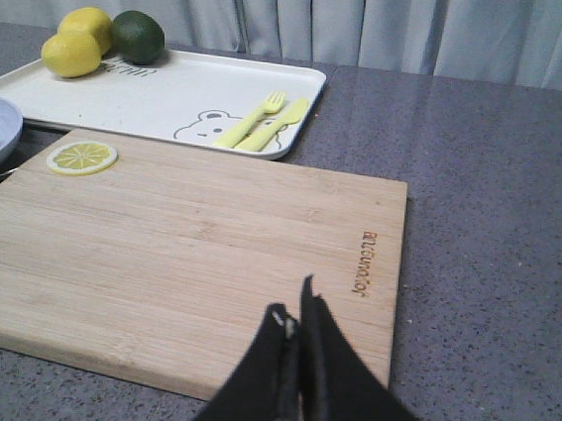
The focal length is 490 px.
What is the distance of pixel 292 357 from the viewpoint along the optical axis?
8.9cm

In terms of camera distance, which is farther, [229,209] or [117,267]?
[229,209]

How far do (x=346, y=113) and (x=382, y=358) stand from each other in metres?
0.384

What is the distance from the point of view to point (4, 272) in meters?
0.321

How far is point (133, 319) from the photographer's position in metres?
0.292

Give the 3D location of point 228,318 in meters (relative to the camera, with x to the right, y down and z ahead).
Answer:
(-0.031, 0.065, 0.294)

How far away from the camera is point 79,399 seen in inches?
10.48

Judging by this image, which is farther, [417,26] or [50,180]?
[417,26]

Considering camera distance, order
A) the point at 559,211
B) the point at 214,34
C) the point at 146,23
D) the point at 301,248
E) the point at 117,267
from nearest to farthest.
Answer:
the point at 117,267 → the point at 301,248 → the point at 559,211 → the point at 146,23 → the point at 214,34

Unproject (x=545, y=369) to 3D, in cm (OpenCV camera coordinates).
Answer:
(15.8, 9.5, 29.2)

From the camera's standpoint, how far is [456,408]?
26.9 cm

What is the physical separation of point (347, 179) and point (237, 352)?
8.15 inches

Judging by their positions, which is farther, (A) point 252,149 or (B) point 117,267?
(A) point 252,149

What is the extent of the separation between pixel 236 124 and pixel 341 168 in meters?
0.129

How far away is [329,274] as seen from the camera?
1.077 feet

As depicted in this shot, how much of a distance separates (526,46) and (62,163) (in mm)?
622

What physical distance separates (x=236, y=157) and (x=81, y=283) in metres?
0.192

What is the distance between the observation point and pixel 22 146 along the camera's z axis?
1.633ft

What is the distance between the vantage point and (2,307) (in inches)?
11.67

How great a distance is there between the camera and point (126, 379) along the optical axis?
0.898 feet

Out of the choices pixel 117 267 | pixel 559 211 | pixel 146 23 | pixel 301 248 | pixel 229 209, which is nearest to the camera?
pixel 117 267

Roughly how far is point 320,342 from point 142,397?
20.9cm

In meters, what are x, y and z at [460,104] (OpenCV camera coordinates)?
(0.234, -0.138, 0.636)
